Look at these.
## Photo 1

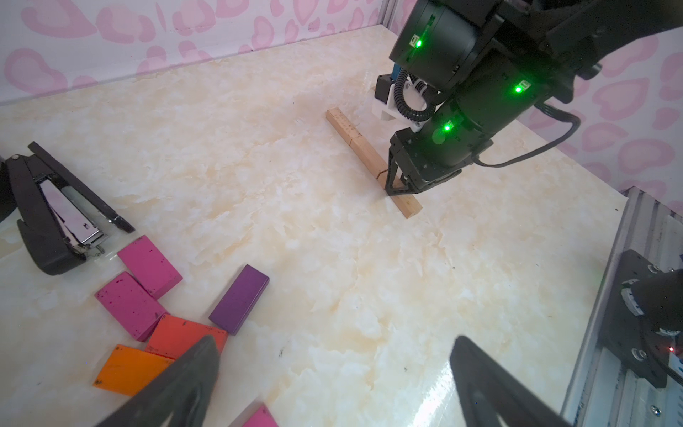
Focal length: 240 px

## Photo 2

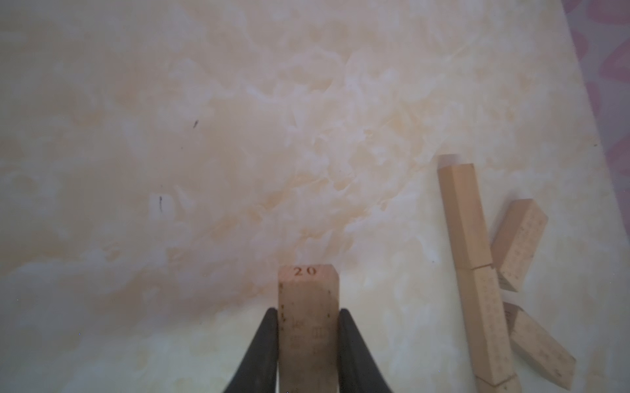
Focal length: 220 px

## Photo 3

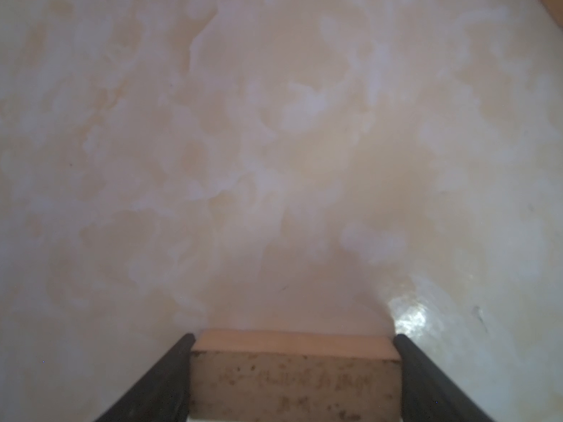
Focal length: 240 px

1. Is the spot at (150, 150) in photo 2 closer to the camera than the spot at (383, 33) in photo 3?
no
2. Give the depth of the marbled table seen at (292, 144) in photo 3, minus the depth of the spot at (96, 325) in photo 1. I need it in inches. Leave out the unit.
-4.9
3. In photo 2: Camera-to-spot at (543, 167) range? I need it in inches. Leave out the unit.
8.9
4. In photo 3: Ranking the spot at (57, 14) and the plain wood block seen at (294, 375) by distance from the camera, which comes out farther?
spot at (57, 14)
